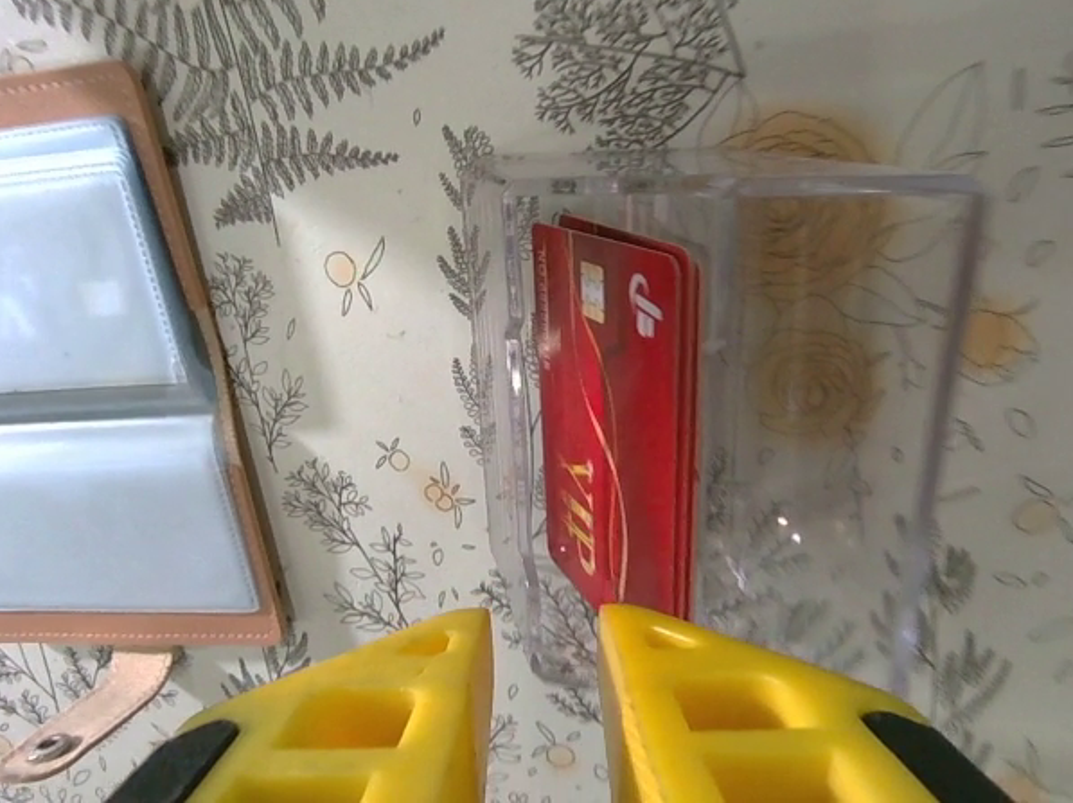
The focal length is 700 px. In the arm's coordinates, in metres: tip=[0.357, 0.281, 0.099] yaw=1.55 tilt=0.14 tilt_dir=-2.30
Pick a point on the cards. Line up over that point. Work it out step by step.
Cards: pixel (619, 426)
Where the gripper would land: (571, 442)
Error right in the image ≈ 0.010 m
Error up in the image ≈ 0.009 m
Image right, in the arm's axes = (cos(yaw), sin(yaw)) = (cos(1.55), sin(1.55)) = (0.021, 1.000)
Image up, in the arm's axes = (-sin(yaw), cos(yaw)) = (-1.000, 0.021)
Move = error right · image right + error up · image up = 0.010 · (0.021, 1.000) + 0.009 · (-1.000, 0.021) = (-0.009, 0.010) m
Target = tip + move = (0.357, 0.281) + (-0.009, 0.010) = (0.348, 0.291) m
Distance to move = √((-0.009)² + 0.010²) = 0.013 m
Already lined up (within 0.02 m)? 0.013 < 0.02, so yes
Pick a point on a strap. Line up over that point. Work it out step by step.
Strap: pixel (83, 723)
Where the gripper would land: (571, 442)
Error right in the image ≈ -0.138 m
Error up in the image ≈ -0.093 m
Image right, in the arm's axes = (cos(yaw), sin(yaw)) = (cos(1.55), sin(1.55)) = (0.021, 1.000)
Image up, in the arm's axes = (-sin(yaw), cos(yaw)) = (-1.000, 0.021)
Move = error right · image right + error up · image up = -0.138 · (0.021, 1.000) + (-0.093) · (-1.000, 0.021) = (0.090, -0.140) m
Target = tip + move = (0.357, 0.281) + (0.090, -0.140) = (0.447, 0.141) m
Distance to move = √(0.090² + (-0.140)²) = 0.166 m
Already lined up (within 0.02 m)? 0.166 ≥ 0.02, so no
